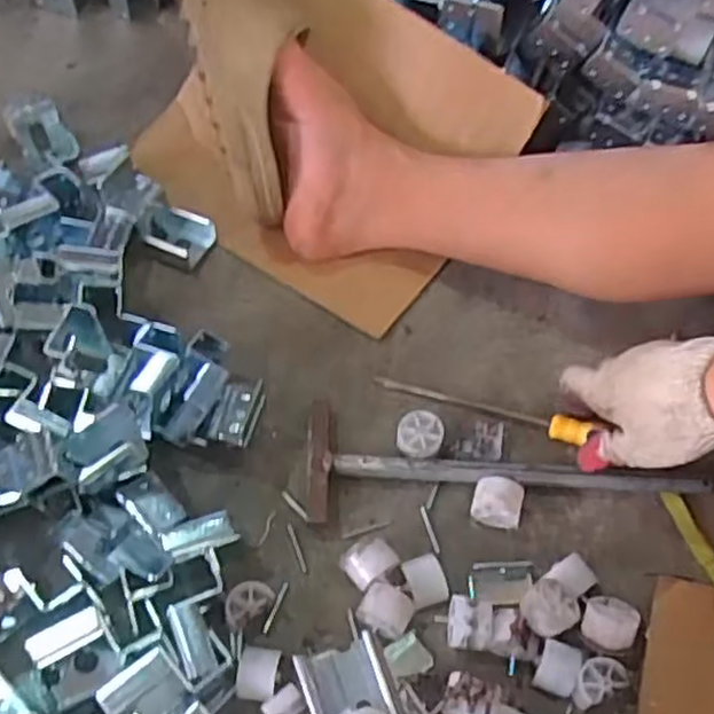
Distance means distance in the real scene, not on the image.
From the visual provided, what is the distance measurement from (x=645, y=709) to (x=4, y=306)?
0.557 meters

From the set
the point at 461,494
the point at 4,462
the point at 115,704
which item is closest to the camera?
the point at 115,704

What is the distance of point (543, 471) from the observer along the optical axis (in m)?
0.586

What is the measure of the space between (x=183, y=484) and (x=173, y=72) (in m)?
0.449

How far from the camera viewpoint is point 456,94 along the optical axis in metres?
0.692

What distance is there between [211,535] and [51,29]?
0.625 m

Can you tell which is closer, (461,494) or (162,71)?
(461,494)

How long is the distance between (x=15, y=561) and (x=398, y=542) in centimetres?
27.9

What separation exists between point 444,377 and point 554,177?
0.560 ft

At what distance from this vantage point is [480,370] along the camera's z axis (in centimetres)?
65.9

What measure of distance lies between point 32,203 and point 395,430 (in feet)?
1.163

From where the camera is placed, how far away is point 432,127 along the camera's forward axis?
2.325ft

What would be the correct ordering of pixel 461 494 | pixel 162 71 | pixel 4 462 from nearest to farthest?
pixel 4 462 → pixel 461 494 → pixel 162 71

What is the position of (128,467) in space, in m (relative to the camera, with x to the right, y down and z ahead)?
(-0.164, 0.080, 0.563)

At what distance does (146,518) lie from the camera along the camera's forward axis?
1.752 ft

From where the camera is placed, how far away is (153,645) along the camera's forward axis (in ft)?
1.596

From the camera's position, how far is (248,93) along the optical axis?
654 millimetres

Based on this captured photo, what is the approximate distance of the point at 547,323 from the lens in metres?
0.680

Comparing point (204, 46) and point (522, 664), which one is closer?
point (522, 664)

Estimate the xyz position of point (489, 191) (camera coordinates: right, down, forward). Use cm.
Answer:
(10.1, -12.3, 63.1)

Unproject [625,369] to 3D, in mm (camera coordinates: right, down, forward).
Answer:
(180, 10, 544)

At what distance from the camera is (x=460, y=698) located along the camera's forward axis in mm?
486

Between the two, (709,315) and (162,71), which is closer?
(709,315)
